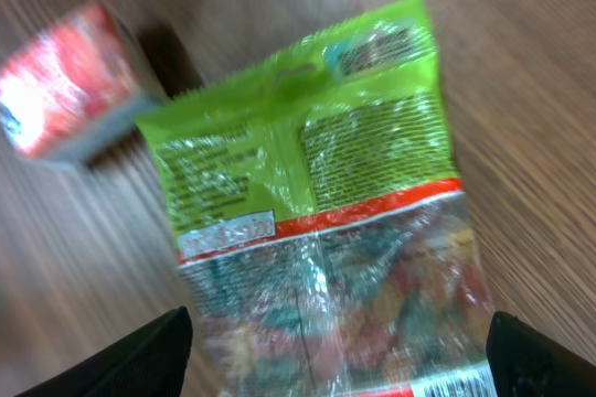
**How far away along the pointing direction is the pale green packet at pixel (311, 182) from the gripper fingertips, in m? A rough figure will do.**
0.07 meters

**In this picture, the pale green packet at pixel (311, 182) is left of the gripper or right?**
Left

